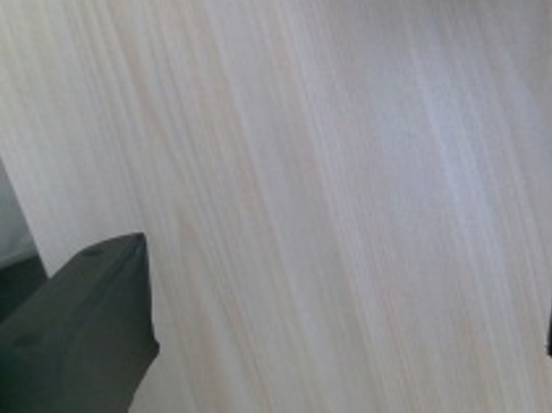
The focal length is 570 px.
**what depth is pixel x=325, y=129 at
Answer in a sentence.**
The estimated depth of pixel x=325, y=129 from the camera is 10.1 inches.

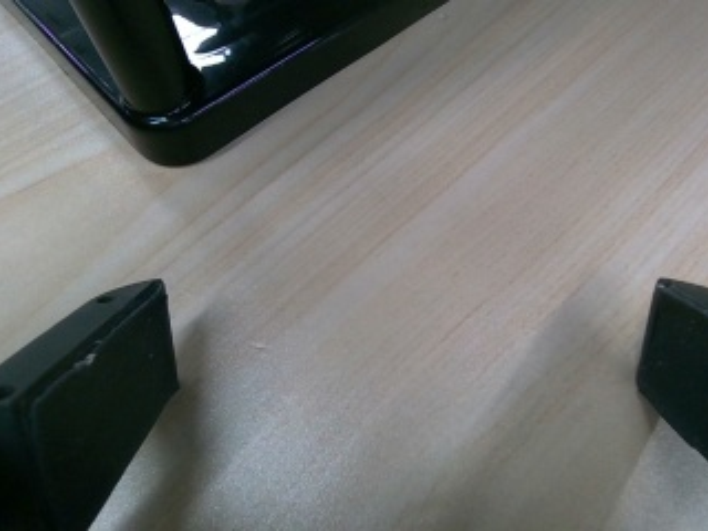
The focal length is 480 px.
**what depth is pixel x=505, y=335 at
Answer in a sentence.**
The estimated depth of pixel x=505, y=335 from the camera is 4.0 inches.

